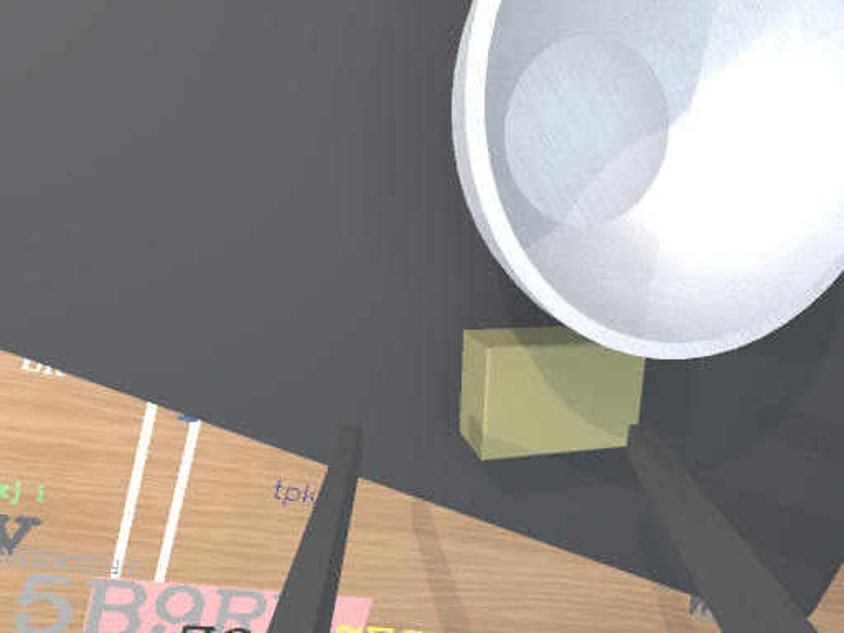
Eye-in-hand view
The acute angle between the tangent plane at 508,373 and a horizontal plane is 0 degrees.
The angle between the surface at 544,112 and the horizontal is 0 degrees.
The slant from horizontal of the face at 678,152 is 46 degrees.
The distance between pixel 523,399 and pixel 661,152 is 0.09 m.
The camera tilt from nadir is 18 degrees.
